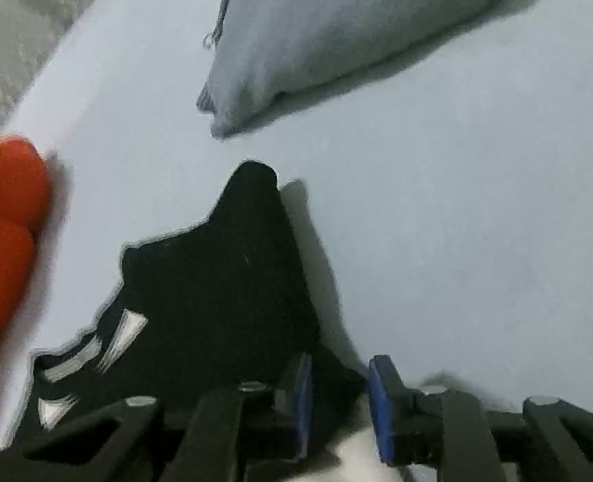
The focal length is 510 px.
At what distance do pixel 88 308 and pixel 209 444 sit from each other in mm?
333

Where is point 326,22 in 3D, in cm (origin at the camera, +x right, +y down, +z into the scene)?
(1.4, -11.0, 24.0)

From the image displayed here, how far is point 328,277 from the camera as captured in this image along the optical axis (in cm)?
21.9

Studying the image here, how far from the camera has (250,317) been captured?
215mm

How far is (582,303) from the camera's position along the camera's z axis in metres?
0.14

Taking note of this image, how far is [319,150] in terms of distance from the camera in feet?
0.85

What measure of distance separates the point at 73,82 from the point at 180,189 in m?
0.61

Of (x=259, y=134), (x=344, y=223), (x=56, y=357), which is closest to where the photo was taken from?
(x=344, y=223)

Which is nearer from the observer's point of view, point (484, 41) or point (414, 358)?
point (414, 358)

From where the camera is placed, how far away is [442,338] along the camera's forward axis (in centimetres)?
17.0

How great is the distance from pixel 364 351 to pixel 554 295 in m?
0.07

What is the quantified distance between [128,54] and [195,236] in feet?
1.50

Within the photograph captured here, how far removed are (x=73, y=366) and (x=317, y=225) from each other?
22.8 cm

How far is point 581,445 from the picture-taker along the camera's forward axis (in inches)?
2.87

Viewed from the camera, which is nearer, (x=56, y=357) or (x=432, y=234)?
(x=432, y=234)

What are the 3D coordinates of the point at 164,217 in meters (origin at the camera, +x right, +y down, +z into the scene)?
(-0.091, -0.016, 0.343)

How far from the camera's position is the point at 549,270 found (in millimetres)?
152

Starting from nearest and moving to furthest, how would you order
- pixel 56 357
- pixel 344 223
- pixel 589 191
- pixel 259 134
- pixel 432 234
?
pixel 589 191 → pixel 432 234 → pixel 344 223 → pixel 259 134 → pixel 56 357

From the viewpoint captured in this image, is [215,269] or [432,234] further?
[215,269]

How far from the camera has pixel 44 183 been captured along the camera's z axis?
0.56 meters

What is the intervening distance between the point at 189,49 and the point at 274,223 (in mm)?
304

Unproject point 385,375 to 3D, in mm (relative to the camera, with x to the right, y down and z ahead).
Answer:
(21, 32, 117)

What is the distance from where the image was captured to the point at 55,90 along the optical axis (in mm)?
919
